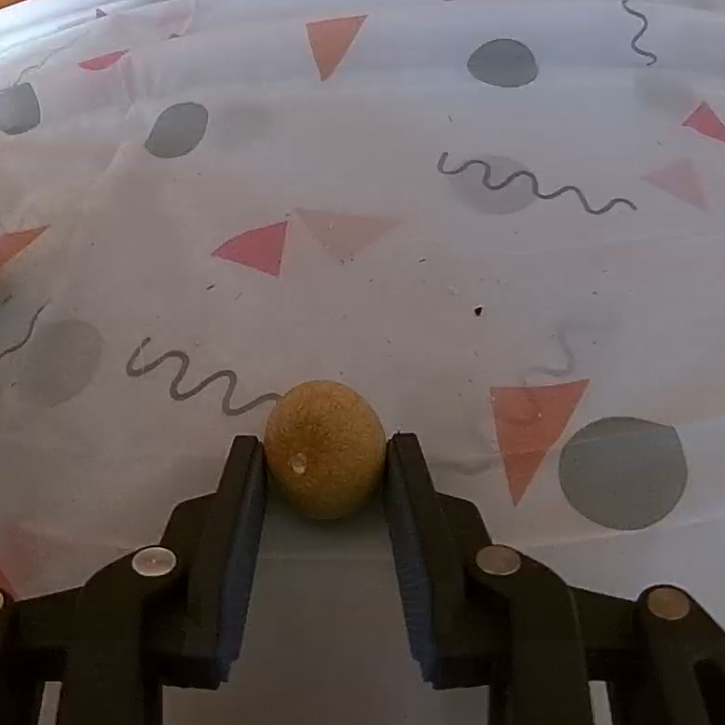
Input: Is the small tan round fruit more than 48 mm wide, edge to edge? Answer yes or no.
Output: No.
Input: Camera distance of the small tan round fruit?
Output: About 109 mm from the camera.
